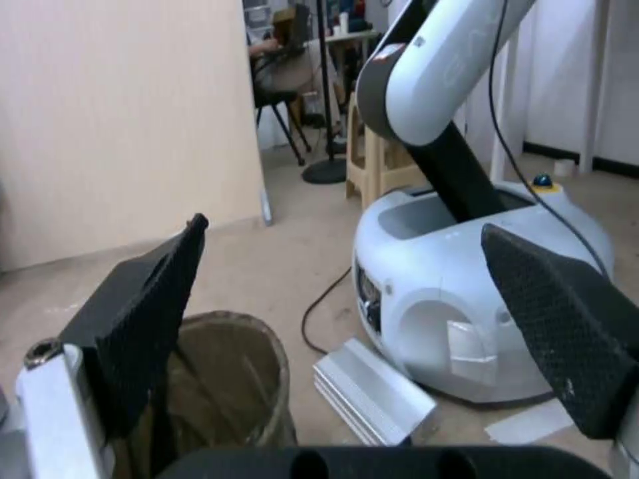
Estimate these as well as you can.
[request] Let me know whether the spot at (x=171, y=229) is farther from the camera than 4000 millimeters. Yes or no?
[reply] no
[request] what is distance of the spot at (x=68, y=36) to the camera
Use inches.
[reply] 50.6 inches
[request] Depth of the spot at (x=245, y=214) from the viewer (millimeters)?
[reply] 1609 millimeters
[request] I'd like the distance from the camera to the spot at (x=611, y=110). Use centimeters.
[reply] 146.4 centimeters
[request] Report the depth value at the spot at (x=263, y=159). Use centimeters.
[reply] 271.9 centimeters
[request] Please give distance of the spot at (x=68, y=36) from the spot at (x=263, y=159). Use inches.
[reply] 60.3 inches
